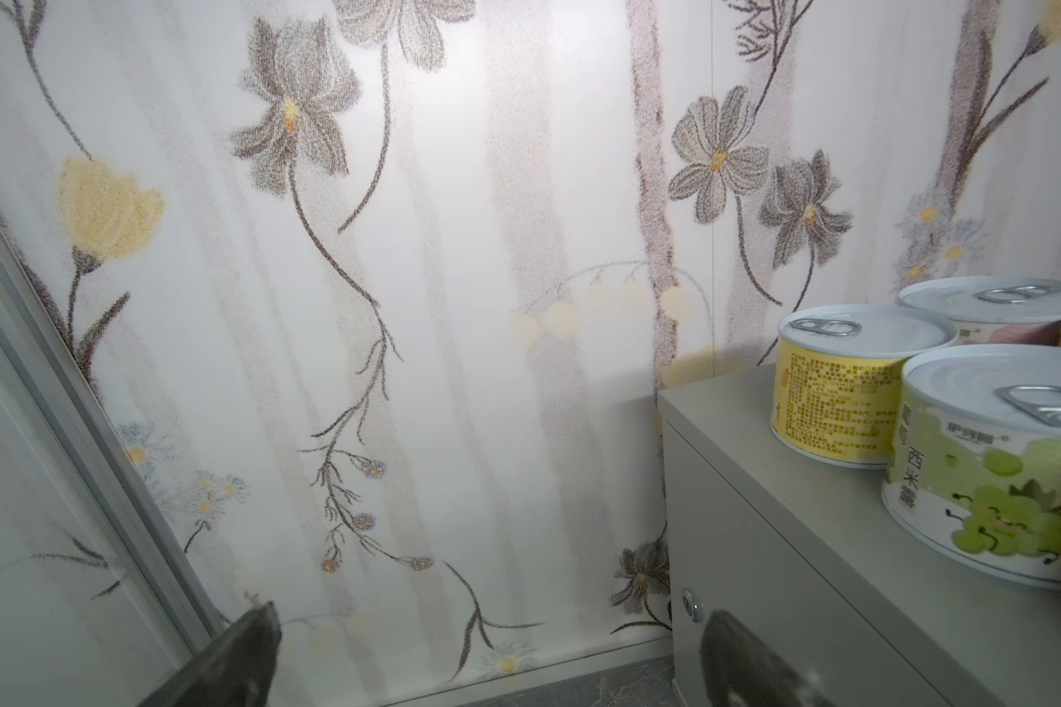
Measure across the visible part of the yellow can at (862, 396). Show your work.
Physical size ≈ 9.3 cm
Opposite edges: (856, 467), (870, 305)
Apparent size = √((870 − 856)² + (467 − 305)²) = 163 px
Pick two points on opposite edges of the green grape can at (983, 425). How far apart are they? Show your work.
Physical size ≈ 9.2 cm
Opposite edges: (983, 344), (983, 571)
Apparent size = 571 − 344 = 227 px
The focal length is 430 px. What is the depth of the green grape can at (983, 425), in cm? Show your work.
Depth = focal length × physical size / apparent size = 430 × 9.2 / 227 = 17.4 cm
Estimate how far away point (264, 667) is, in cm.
9.0
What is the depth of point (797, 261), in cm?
42.5
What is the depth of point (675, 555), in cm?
39.4
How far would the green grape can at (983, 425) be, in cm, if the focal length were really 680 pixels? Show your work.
Depth = focal length × physical size / apparent size = 680 × 9.2 / 227 = 27.6 cm
